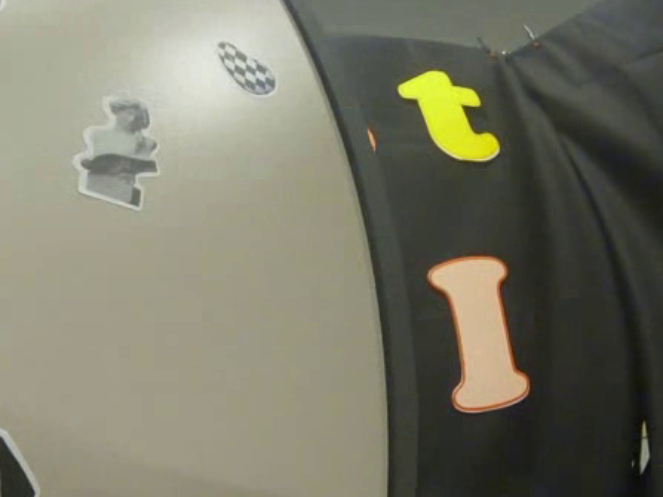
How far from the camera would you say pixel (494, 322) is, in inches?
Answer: About 34.0 inches
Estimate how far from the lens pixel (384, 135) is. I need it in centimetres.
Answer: About 93.7 centimetres
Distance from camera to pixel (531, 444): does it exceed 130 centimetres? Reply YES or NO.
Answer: NO
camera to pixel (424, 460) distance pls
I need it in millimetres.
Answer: About 787 millimetres
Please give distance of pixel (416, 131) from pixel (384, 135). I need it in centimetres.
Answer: About 6.9 centimetres
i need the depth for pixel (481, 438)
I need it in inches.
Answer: About 31.8 inches
